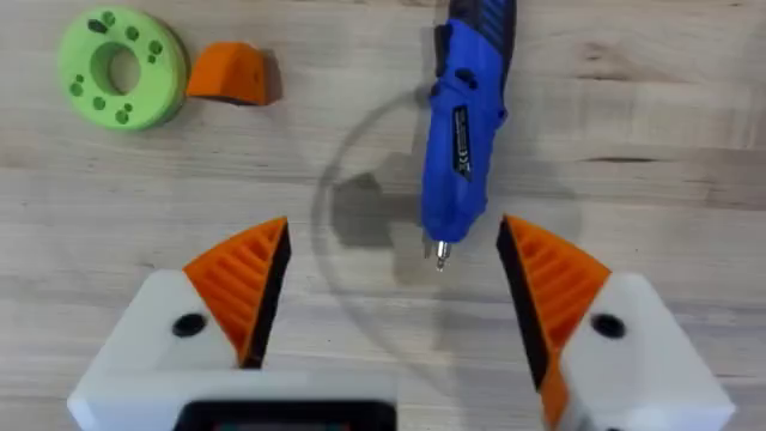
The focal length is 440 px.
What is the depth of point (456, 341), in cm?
36.5
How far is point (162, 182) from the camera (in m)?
0.35
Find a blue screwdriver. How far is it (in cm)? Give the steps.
Position in the image: (474, 37)
Opposite edges: (430, 131), (493, 136)
Span in the image = √((493 - 430)² + (136 - 131)²) = 63 px
True span ≈ 4.3 cm
Depth = focal length × true span / span in the image = 440 × 4.3 / 63 = 30.0 cm
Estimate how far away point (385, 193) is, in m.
0.35
